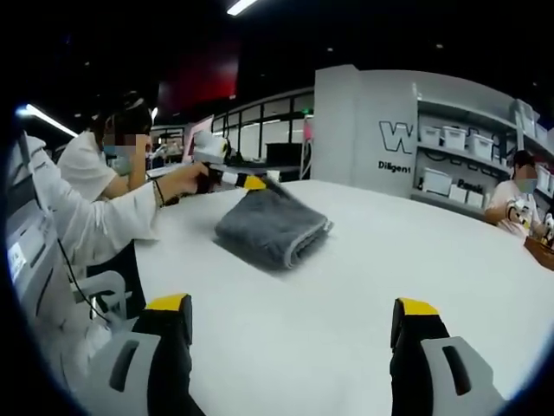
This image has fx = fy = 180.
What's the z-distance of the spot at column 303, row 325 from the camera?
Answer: ~0.18 m
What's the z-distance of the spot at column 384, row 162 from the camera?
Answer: ~2.38 m
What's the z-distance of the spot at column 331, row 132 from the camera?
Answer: ~2.64 m
